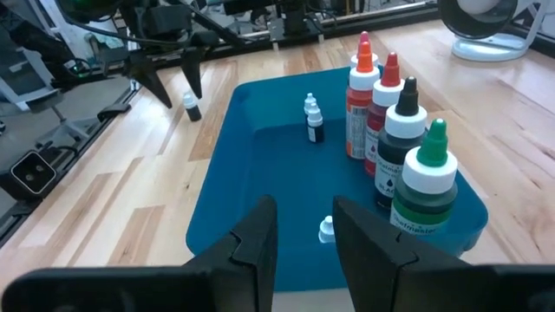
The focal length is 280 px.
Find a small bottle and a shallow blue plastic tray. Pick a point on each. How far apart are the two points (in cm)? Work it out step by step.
Small bottle: pixel (189, 100), depth ~ 43.8 cm
Shallow blue plastic tray: pixel (266, 160), depth ~ 34.4 cm
Offset in the image plane ~ 15.6 cm
Depth offset = 43.8 - 34.4 = 9.4 cm
Straight-line distance = sqrt(offset in the image plane**2 + depth offset**2) = sqrt(15.6**2 + 9.4**2) = 18.2 cm
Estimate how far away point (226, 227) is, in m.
0.250
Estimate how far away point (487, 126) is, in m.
0.321
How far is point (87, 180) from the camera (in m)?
0.375
